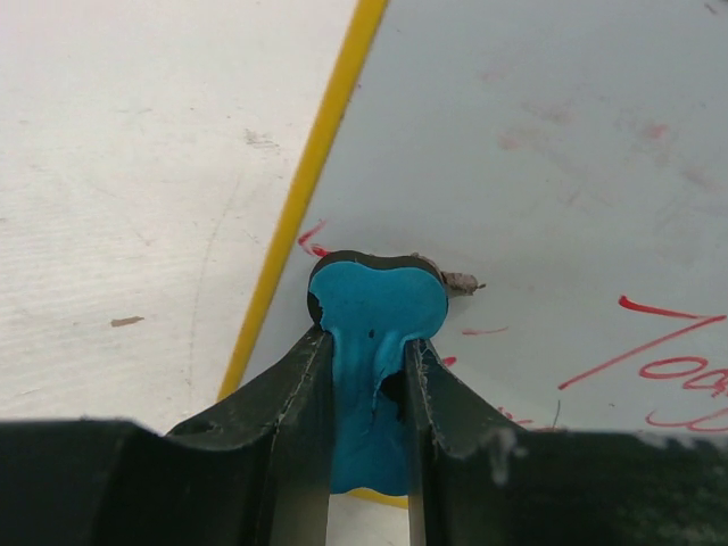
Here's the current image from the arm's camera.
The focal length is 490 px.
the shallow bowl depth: Not visible.
blue-and-black eraser position in the image: (375,312)
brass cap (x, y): Brass cap not visible.
